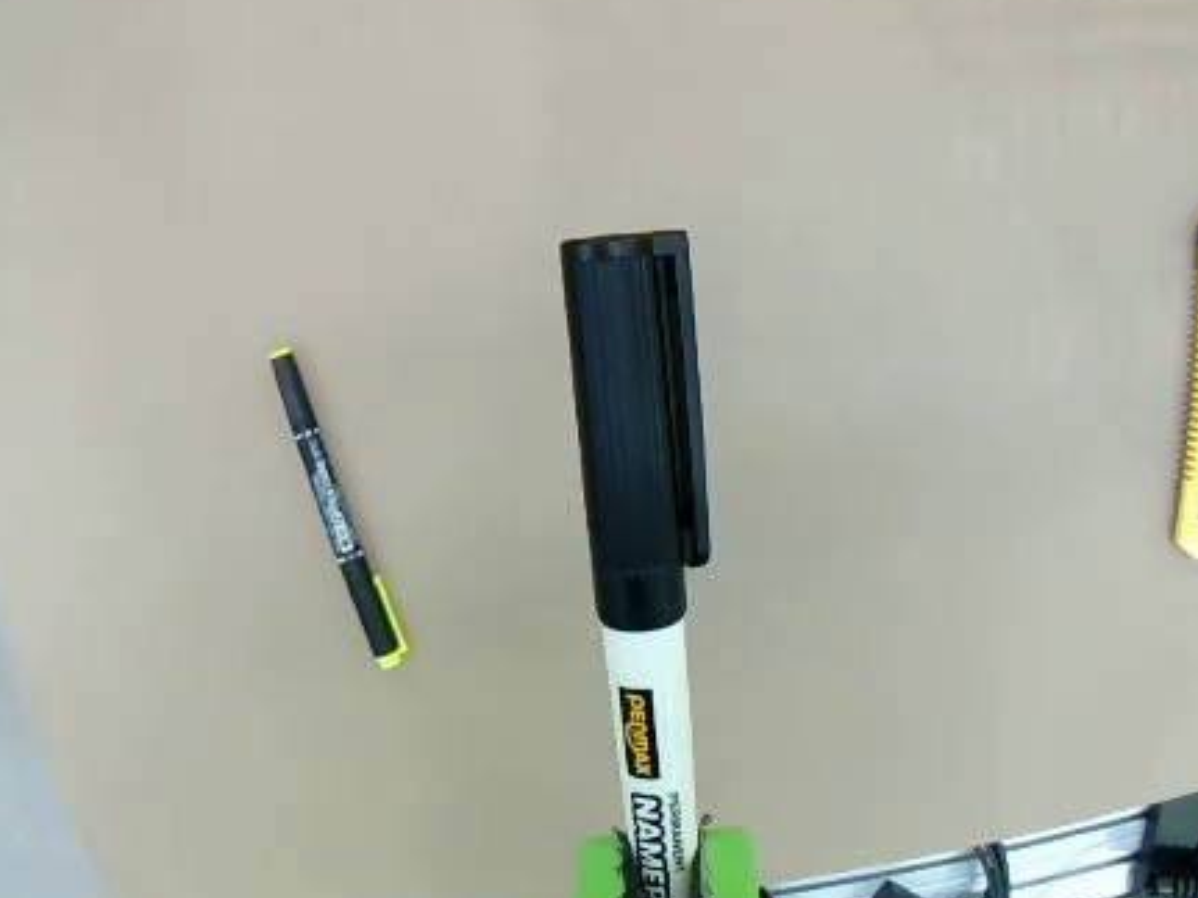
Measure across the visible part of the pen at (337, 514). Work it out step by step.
Physical size ≈ 13.4 cm
Edge pixels: (275, 351), (396, 665)
Size in pixels = √((396 − 275)² + (665 − 351)²) = 337 px
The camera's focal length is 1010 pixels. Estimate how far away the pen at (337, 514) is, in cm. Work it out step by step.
Distance = focal length × physical size / size in pixels = 1010 × 13.4 / 337 = 40.2 cm
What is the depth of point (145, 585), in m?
0.408
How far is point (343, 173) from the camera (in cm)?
35.7
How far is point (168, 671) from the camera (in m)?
0.418
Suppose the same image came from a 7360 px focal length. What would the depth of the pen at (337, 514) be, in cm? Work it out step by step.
Distance = focal length × physical size / size in pixels = 7360 × 13.4 / 337 = 292.7 cm
